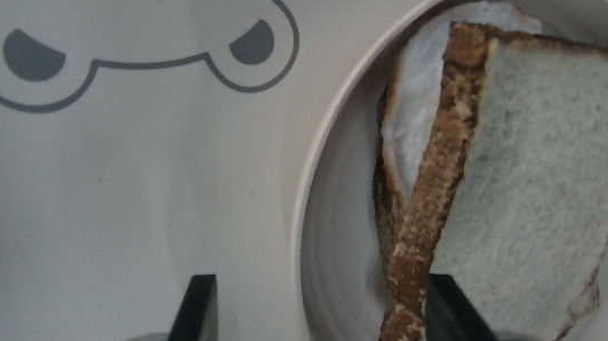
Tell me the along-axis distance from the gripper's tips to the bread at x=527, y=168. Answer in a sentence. To be level with the bread at x=527, y=168, the gripper must still advance 2.9 centimeters.
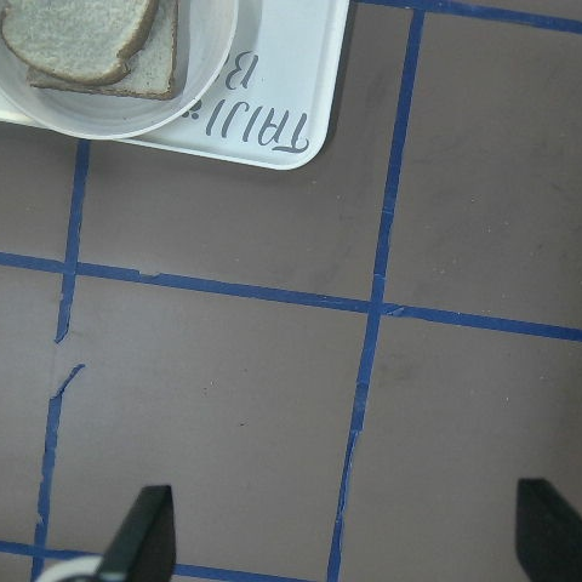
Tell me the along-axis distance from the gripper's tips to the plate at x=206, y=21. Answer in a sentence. To be level with the plate at x=206, y=21, the gripper must still advance 29.0 centimeters.
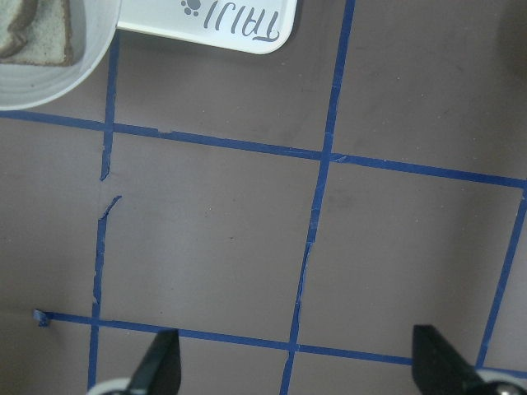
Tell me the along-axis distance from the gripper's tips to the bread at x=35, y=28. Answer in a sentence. To be level with the bread at x=35, y=28, the gripper must still advance 20.6 centimeters.
